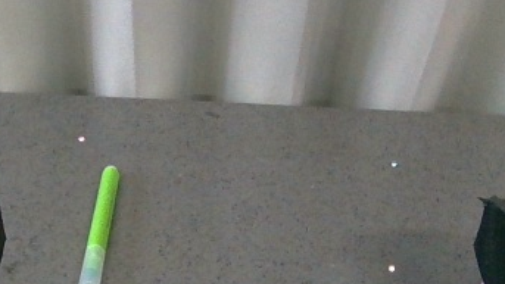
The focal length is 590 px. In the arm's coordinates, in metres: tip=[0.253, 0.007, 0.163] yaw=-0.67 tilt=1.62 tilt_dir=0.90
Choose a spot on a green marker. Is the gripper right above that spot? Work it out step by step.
Green marker: at (96, 231)
Where the gripper would land: below the image
Error right in the image ≈ -0.067 m
Error up in the image ≈ 0.286 m
Image right, in the arm's axes = (cos(yaw), sin(yaw)) = (cos(-0.67), sin(-0.67)) = (0.784, -0.621)
Image up, in the arm's axes = (-sin(yaw), cos(yaw)) = (0.621, 0.784)
Move = error right × image right + error up × image up = -0.067 × (0.784, -0.621) + 0.286 × (0.621, 0.784) = (0.125, 0.266) m
Goal = tip + move = (0.253, 0.007) + (0.125, 0.266) = (0.378, 0.273) m
Distance to move = √(0.125² + 0.266²) = 0.294 m
Lined up (within 0.02 m)? 0.294 ≥ 0.02, so no
